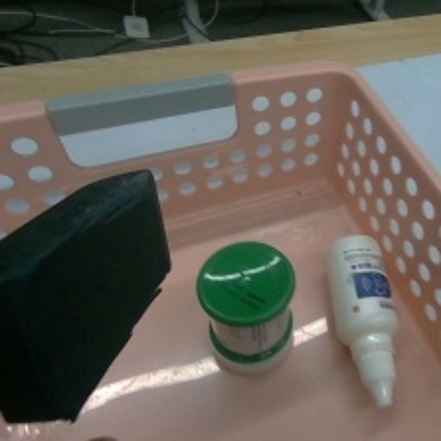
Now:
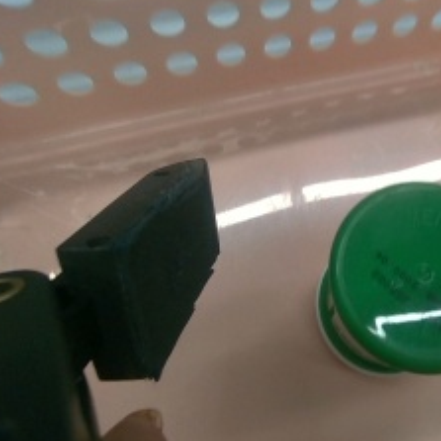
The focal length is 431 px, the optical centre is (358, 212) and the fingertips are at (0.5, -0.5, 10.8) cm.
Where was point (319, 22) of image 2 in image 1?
[210, 174]
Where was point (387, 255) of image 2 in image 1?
[227, 277]
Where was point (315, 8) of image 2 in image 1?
[206, 167]
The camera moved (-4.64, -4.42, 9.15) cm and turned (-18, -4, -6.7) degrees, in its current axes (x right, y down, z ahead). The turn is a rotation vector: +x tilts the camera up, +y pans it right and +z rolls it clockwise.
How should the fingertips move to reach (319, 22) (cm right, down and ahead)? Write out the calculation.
Same point in image 1: (210, 174)
Lens distortion: small
With the camera's turn undone = (210, 174) rotated by (18, 4, 6.7) degrees = (246, 14)
Shift in x = 246 - 319 = -73 px
Pixels from centre = 246 - 358 = -112 px
Depth = (focal length * move right - pixels from centre * move ahead) / shift = (431 * (-4.64) - (-112) * 9.15) / (-73) = (-1999.84 - (-1024.8)) / (-73) = -975.04 / (-73) = 13.4 cm
Right of the camera = (x - centre x) * depth / focal length = (319 - 358) * 13.4 / 431 = -1.2 cm
Down from the camera = (y - centre y) * depth / focal length = (22 - 212) * 13.4 / 431 = -5.9 cm
Offset = (right, down, depth) - fingertips = (-1.2, -5.9, 13.4) - (0.5, -0.5, 10.8) = (-1.7, -5.4, 2.6) cm
Between the fingers? no
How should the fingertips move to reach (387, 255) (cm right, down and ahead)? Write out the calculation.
Same point in image 1: (227, 277)
Lens distortion: small
With the camera's turn undone = (227, 277) rotated by (18, 4, 6.7) degrees = (260, 127)
Shift in y = 127 - 255 = -128 px
Pixels from centre = 127 - 212 = -85 px
Depth = (focal length * move down - pixels from centre * move ahead) / shift = (431 * (-4.42) - (-85) * 9.15) / (-128) = (-1905.02 - (-777.75)) / (-128) = -1127.27 / (-128) = 8.8 cm
Right of the camera = (x - centre x) * depth / focal length = (387 - 358) * 8.8 / 431 = 0.6 cm
Down from the camera = (y - centre y) * depth / focal length = (255 - 212) * 8.8 / 431 = 0.9 cm
Offset = (right, down, depth) - fingertips = (0.6, 0.9, 8.8) - (0.5, -0.5, 10.8) = (0.1, 1.4, -2.0) cm
Between the fingers? yes
